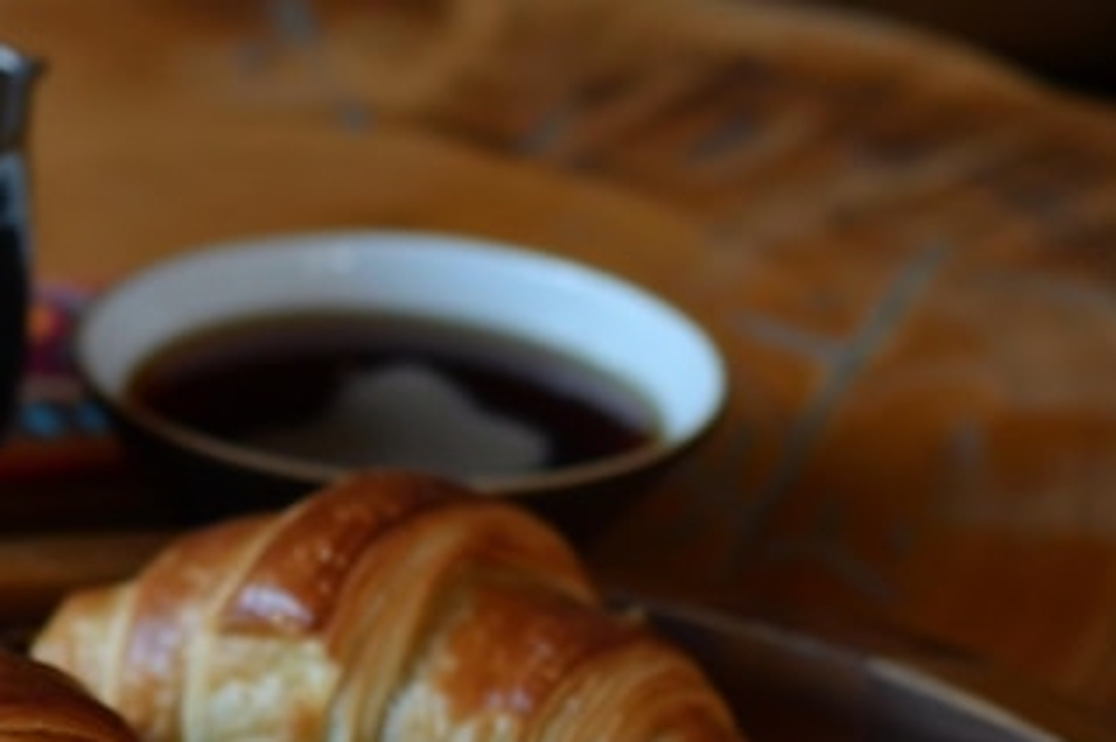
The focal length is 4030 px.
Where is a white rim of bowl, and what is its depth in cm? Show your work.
Pixel: (432, 292)
Edge pixels: (89, 306), (718, 355)
Size in the image = √((718 − 89)² + (355 − 306)²) = 631 px
Actual size ≈ 12.1 cm
Depth = focal length × actual size ÷ size in the image = 4030 × 12.1 ÷ 631 = 77.3 cm
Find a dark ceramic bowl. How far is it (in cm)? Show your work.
Pixel: (393, 372)
Edge pixels: (78, 358), (722, 386)
Size in the image = √((722 − 78)² + (386 − 358)²) = 645 px
Actual size ≈ 12.1 cm
Depth = focal length × actual size ÷ size in the image = 4030 × 12.1 ÷ 645 = 75.6 cm
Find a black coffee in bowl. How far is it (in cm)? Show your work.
Pixel: (393, 397)
Edge pixels: (134, 376), (652, 418)
Size in the image = √((652 − 134)² + (418 − 376)²) = 520 px
Actual size ≈ 9.7 cm
Depth = focal length × actual size ÷ size in the image = 4030 × 9.7 ÷ 520 = 75.2 cm
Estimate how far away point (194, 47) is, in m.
0.94
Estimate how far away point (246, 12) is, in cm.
94.8
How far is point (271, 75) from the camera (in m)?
0.93
